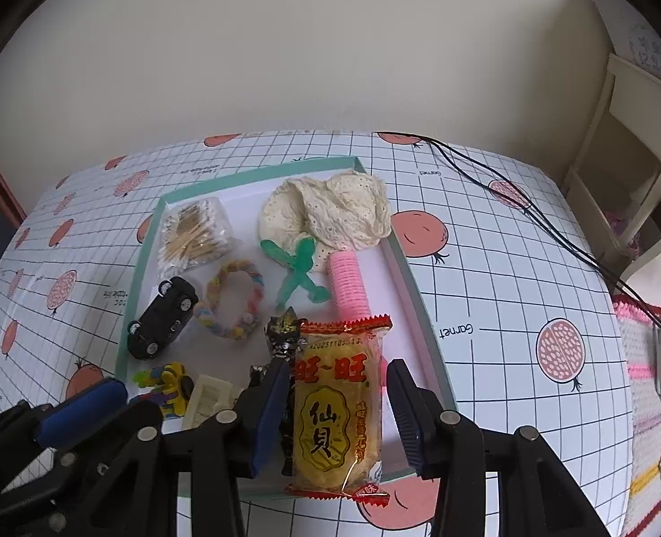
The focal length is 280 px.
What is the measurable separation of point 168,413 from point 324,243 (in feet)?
0.57

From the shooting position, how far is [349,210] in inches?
7.97

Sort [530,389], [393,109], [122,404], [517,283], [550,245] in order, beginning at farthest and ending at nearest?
[393,109] → [550,245] → [517,283] → [530,389] → [122,404]

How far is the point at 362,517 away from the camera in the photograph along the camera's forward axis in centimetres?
11.9

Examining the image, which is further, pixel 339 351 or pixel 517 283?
pixel 517 283

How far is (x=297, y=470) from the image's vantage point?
11.4cm

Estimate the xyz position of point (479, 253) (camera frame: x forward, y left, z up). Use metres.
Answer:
(0.242, -0.145, 0.017)

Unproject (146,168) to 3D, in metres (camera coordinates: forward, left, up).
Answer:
(0.390, 0.326, 0.186)

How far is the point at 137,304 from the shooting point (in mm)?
197

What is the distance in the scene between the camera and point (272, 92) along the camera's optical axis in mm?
406

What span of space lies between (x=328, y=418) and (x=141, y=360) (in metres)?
0.17

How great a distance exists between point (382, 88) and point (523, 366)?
43.4 centimetres

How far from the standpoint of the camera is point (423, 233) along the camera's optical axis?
259mm

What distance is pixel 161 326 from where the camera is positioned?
0.584 feet

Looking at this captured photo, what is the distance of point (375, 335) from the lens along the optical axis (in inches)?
5.39

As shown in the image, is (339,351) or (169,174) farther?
(169,174)

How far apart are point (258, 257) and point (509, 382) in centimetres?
23.6

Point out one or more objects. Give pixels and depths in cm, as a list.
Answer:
- green-rimmed tray (149, 246): 23.5 cm
- snack packet (337, 407): 11.8 cm
- dark figurine (285, 340): 16.0 cm
